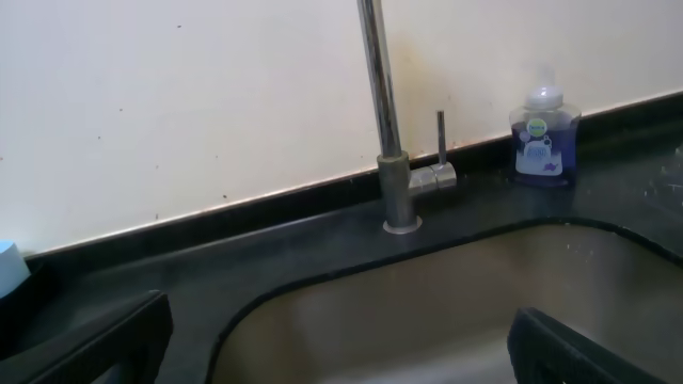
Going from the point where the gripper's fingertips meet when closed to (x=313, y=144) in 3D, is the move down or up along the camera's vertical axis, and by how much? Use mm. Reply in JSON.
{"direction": "up", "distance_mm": 106}

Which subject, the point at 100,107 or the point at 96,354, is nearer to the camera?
the point at 96,354

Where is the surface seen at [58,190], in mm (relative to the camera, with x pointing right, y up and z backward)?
(-376, 7, -463)

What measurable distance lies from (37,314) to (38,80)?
11.28 inches

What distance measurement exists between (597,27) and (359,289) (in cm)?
49.8

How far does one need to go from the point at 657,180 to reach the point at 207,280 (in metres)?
0.569

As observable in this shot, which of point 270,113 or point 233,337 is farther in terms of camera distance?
point 270,113

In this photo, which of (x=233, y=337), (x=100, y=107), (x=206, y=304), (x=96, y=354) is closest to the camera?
(x=96, y=354)

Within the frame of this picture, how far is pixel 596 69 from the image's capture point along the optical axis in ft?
1.694

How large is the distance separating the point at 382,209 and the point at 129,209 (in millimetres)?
355

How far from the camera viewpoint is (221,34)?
0.425m

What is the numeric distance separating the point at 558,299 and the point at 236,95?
1.543 ft

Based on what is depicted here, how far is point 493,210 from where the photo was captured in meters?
0.438

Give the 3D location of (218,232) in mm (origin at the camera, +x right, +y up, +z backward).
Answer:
(-176, -53, -505)

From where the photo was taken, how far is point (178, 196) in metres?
0.490

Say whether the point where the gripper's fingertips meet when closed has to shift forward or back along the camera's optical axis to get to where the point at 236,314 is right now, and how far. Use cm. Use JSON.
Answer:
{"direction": "forward", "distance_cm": 26.9}

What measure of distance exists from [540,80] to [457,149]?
0.514 feet

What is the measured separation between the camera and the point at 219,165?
482 mm

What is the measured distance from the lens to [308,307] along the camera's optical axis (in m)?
0.396

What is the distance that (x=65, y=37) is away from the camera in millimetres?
403

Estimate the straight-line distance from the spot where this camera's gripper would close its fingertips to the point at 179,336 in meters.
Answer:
0.324

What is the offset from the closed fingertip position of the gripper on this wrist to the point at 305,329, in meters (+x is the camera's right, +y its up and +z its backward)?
(-0.039, -0.118, -0.301)

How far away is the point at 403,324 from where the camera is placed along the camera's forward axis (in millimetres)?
425

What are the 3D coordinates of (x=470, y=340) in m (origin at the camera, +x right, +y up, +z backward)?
(0.165, -0.185, -0.441)

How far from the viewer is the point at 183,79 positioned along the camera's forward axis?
437 millimetres

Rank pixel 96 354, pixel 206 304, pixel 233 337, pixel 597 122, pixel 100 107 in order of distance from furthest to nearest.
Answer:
1. pixel 597 122
2. pixel 100 107
3. pixel 206 304
4. pixel 233 337
5. pixel 96 354
